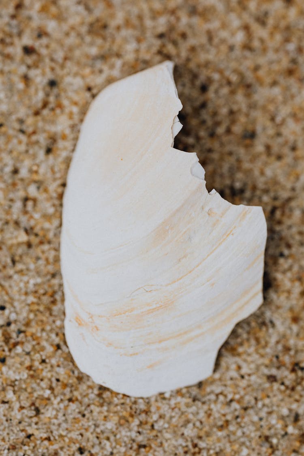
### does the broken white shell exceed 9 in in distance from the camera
no

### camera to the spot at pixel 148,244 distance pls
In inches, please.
4

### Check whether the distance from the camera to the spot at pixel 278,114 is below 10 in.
yes

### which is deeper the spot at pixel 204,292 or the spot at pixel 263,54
spot at pixel 263,54

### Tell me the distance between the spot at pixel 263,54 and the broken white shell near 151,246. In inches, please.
2

